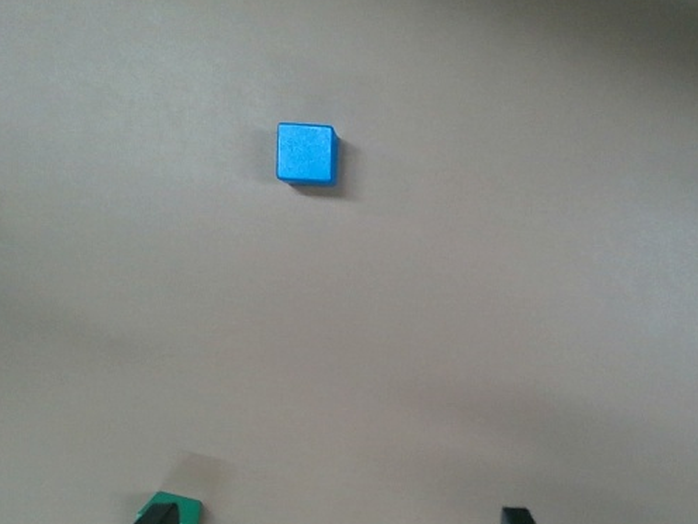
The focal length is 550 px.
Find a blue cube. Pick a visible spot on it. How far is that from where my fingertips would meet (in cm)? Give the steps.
Where the fingertips would meet: at (346, 520), depth ~ 16.4 cm
Blue cube: at (308, 147), depth ~ 47.8 cm
Ahead = object depth - fingertip depth = 47.8 - 16.4 = 31.4 cm
Right of the fingertips ~ -5.4 cm
Down from the fingertips ~ -21.3 cm
Total distance = sqrt(ahead**2 + right**2 + down**2) = sqrt(31.4**2 + (-5.4)**2 + (-21.3)**2) = 38.3 cm
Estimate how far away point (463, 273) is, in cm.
54.4
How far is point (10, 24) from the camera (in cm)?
51.5
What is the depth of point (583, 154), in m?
0.523
